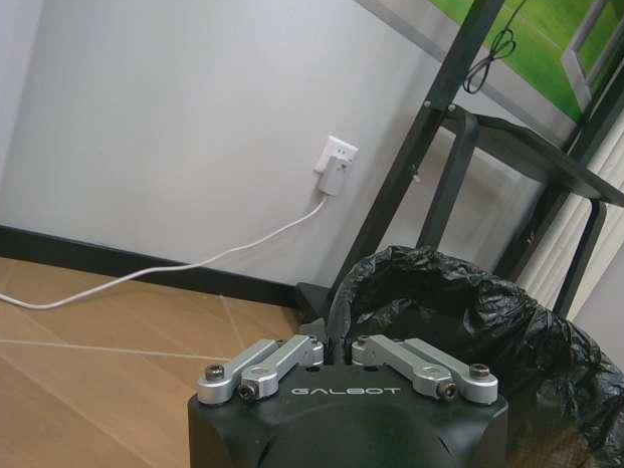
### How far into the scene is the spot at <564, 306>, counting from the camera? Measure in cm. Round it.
99 centimetres.

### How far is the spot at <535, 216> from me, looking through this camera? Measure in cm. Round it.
110 centimetres.

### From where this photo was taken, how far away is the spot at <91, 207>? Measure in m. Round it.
0.74 metres.

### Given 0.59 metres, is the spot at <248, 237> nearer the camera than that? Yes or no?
No.

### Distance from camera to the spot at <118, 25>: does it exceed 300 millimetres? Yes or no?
Yes.

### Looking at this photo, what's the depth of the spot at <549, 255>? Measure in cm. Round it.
117 centimetres.

